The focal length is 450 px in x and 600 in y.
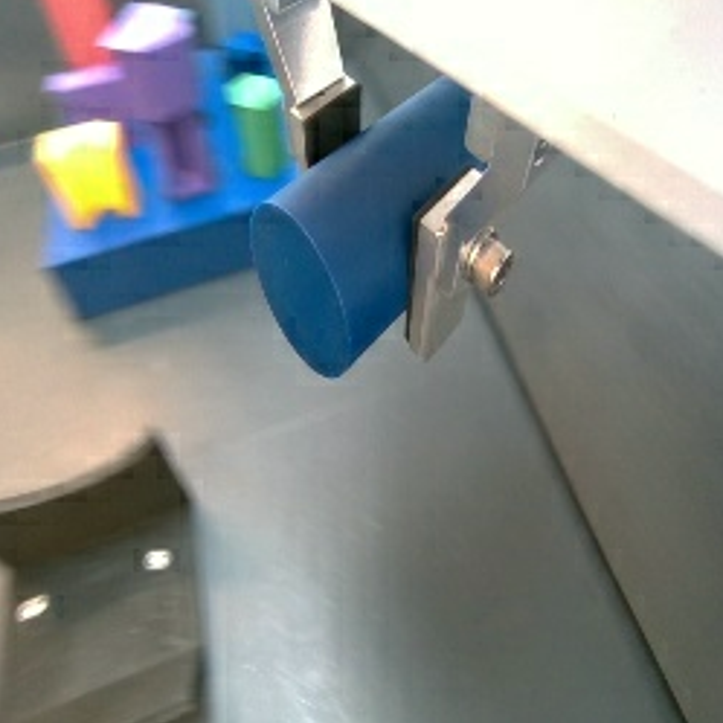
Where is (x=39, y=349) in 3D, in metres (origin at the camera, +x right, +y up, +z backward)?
(-0.275, 0.007, -0.381)

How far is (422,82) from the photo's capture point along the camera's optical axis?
492mm

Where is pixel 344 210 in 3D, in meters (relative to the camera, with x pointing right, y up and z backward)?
(-0.004, 0.027, -0.109)

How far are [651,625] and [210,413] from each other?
0.307 m

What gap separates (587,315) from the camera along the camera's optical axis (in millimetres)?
313

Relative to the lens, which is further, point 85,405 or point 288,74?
point 85,405

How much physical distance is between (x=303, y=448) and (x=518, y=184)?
0.257m

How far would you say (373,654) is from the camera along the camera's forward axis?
26.6 cm

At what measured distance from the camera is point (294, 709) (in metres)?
0.254

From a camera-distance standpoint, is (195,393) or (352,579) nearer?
(352,579)

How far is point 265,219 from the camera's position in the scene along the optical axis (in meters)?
0.115

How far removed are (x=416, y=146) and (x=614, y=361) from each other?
0.231 m

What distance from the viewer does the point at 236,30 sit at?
459 mm

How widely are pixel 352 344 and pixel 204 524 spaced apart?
23.5 cm

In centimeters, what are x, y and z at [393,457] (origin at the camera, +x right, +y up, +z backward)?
(2.3, -5.2, -32.6)

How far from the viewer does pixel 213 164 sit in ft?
1.261

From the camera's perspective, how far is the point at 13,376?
0.368 m

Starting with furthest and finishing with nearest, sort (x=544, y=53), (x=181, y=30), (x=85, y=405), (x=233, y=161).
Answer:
(x=233, y=161)
(x=85, y=405)
(x=181, y=30)
(x=544, y=53)

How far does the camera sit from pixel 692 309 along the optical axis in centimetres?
26.5

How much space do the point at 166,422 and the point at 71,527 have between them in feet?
0.279

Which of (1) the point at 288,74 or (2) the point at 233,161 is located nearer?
(1) the point at 288,74

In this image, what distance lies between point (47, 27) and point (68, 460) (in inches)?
15.28

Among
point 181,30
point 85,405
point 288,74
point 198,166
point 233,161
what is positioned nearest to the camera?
point 288,74
